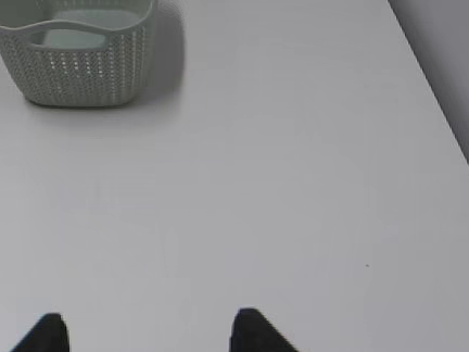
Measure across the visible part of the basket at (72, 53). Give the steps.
Real span ≈ 13.4 cm
Edge pixels: (0, 53), (151, 53)
Span in the image = 151 - 0 = 151 px
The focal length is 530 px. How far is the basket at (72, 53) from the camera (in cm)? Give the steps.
Distance from the camera = focal length · real span / span in the image = 530 · 13.4 / 151 = 47.0 cm
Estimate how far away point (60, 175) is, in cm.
45.6
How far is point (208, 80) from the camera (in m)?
0.535
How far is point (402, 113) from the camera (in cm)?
49.3
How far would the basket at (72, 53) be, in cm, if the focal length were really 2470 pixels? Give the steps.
Distance from the camera = focal length · real span / span in the image = 2470 · 13.4 / 151 = 219.2 cm
